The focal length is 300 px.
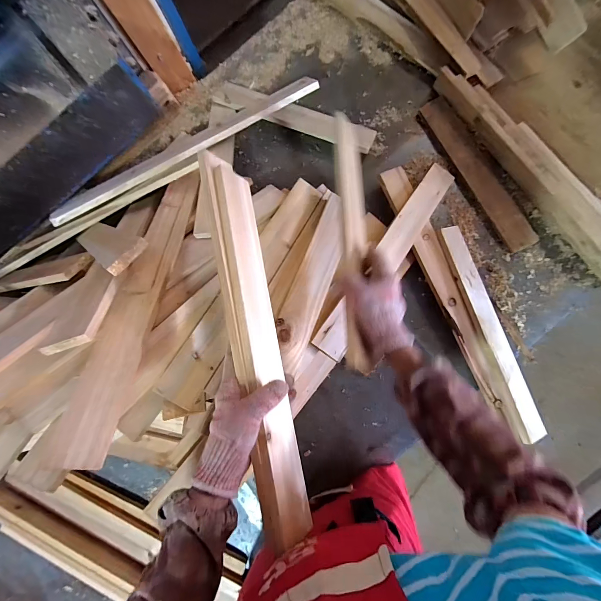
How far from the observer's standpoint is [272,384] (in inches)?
13.36

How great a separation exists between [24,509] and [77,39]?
37.13 inches

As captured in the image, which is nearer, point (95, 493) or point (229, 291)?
point (229, 291)

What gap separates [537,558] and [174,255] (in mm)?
557

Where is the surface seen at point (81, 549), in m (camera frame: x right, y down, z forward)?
(-0.488, 0.555, 0.654)

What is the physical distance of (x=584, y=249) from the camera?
0.591 metres

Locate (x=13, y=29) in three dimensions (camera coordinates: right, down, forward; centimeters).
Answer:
(-49.8, -46.9, 54.1)

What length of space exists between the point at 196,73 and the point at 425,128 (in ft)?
1.969

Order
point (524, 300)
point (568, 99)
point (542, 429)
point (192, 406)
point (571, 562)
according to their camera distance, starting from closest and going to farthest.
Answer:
point (571, 562), point (192, 406), point (542, 429), point (524, 300), point (568, 99)

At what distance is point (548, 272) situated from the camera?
62.2 centimetres

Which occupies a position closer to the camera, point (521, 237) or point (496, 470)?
point (496, 470)

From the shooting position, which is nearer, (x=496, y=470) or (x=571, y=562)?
(x=571, y=562)

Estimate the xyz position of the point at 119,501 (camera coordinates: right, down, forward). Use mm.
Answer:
(-411, 460, 670)

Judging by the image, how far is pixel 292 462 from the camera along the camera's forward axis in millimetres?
368

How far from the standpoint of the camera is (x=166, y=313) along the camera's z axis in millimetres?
479

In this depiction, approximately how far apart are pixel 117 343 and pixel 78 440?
12.1 centimetres

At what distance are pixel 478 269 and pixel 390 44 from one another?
57.8 centimetres

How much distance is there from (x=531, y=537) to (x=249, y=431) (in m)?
0.258

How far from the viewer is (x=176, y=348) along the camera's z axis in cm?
45.1

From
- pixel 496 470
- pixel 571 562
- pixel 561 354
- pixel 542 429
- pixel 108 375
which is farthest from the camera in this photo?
pixel 561 354

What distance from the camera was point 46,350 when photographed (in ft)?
1.203

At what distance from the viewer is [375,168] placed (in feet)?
2.301

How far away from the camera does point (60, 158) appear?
55.2 centimetres
